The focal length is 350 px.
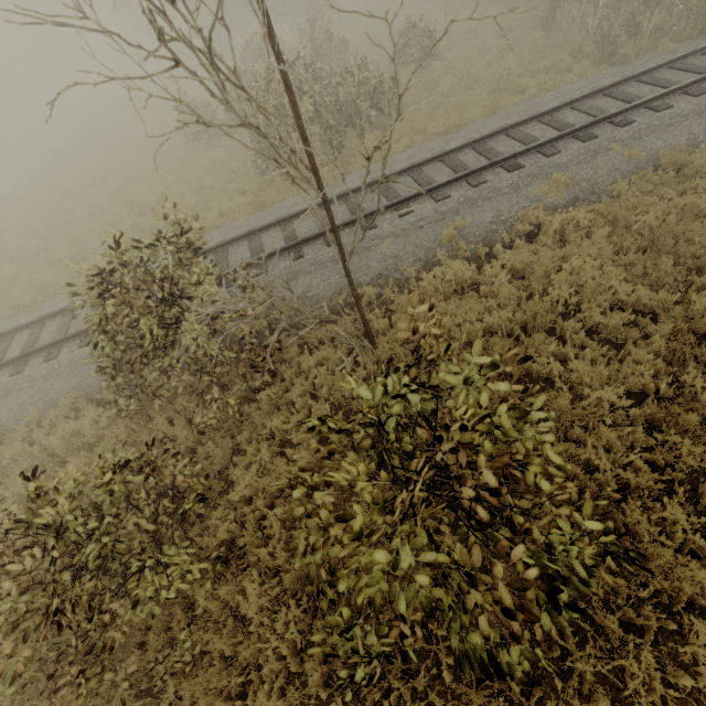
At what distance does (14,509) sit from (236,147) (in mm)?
16819

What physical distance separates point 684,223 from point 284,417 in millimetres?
8929

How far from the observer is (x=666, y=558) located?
159 inches

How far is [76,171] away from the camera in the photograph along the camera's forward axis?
21.5 meters

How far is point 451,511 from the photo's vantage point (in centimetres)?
287

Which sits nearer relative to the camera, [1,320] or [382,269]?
[382,269]

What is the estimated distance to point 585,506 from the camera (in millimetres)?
2922

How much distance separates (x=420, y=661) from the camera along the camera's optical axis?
445cm

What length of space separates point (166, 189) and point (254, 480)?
1484cm

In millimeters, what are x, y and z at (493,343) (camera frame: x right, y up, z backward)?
(2685, 179, -6738)

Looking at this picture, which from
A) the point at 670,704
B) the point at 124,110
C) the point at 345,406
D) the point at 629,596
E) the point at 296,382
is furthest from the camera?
the point at 124,110

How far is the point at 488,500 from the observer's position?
237 centimetres

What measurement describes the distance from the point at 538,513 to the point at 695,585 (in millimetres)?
2573

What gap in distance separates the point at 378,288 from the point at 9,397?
9890 mm

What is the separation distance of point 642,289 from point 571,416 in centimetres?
283

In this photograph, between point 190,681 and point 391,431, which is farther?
point 190,681

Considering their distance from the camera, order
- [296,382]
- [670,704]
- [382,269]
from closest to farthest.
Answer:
[670,704] < [296,382] < [382,269]

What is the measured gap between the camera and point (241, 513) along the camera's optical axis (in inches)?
239

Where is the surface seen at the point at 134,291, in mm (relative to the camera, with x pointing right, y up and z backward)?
(-3543, 990, -5711)

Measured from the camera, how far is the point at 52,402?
8.64m

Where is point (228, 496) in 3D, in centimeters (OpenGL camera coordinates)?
(-213, -247, -606)

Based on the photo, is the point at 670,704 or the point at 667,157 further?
the point at 667,157

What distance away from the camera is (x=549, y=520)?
285 cm
